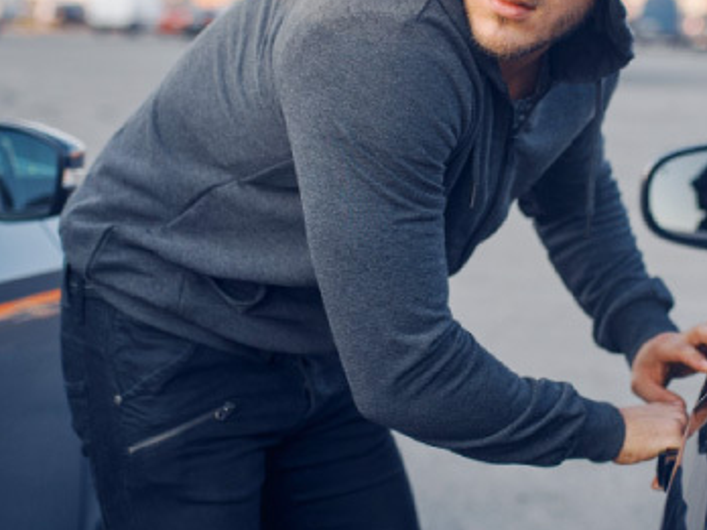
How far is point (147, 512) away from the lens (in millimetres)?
1896

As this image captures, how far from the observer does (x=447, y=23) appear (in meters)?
1.53

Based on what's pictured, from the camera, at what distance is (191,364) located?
1886mm

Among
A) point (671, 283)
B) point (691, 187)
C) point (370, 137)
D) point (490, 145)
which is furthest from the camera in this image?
point (671, 283)

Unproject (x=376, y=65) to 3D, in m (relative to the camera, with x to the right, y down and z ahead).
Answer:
(0.03, -0.22, 1.49)

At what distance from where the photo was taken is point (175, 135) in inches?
74.1

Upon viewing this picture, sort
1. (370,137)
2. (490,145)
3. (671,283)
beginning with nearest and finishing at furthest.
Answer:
1. (370,137)
2. (490,145)
3. (671,283)

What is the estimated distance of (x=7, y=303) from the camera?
2402 mm

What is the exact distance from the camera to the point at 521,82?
179 cm

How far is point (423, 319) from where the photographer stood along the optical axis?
60.8 inches

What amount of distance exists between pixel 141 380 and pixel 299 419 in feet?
0.75

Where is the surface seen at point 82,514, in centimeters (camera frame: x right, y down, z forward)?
(-50, 47, 260)

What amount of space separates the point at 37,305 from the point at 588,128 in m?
1.04

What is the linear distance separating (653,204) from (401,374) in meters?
0.90

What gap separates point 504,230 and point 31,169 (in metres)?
5.96

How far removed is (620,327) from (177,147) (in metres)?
0.76

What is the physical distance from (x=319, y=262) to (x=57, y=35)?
151ft

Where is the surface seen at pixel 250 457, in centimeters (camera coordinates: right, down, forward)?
(-14, 27, 192)

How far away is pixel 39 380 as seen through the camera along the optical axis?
247 centimetres

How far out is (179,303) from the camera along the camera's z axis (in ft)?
6.09

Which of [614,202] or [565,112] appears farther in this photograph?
[614,202]

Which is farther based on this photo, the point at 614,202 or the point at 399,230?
the point at 614,202

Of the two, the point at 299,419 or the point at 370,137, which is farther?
the point at 299,419
